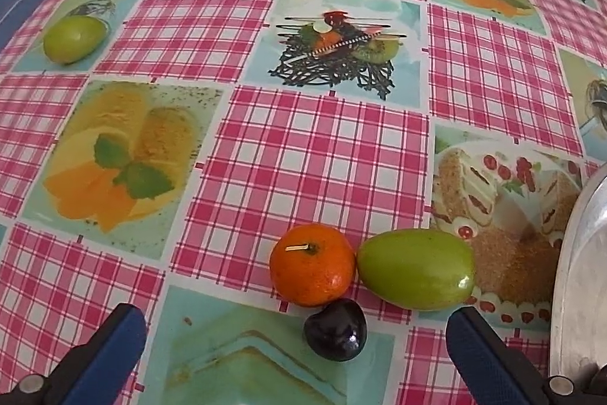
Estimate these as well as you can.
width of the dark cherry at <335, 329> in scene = 26mm
